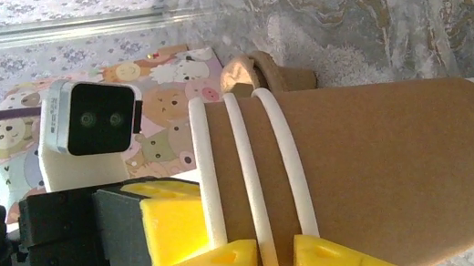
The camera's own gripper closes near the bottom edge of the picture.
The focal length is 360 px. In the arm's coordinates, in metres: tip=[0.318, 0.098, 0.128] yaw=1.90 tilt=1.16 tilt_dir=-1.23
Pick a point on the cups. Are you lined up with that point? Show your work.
Cups: pixel (398, 164)
Where the gripper would land if lowered straight down: (374, 218)
Gap right in the picture ≈ -0.006 m (measured in the arm's xy plane; from this camera angle, the point appears right of the landing spot)
Gap up in the picture ≈ 0.011 m
Picture right, in the arm's axes = (cos(yaw), sin(yaw)) = (cos(1.90), sin(1.90)) = (-0.323, 0.946)
Picture up, in the arm's axes = (-sin(yaw), cos(yaw)) = (-0.946, -0.323)
Move = gap right × picture right + gap up × picture up = -0.006 × (-0.323, 0.946) + 0.011 × (-0.946, -0.323) = (-0.008, -0.009) m
Target = tip + move = (0.318, 0.098) + (-0.008, -0.009) = (0.310, 0.089) m
Length of the move = √((-0.008)² + (-0.009)²) = 0.012 m
Lined up (within 0.02 m)? 0.012 < 0.02, so yes
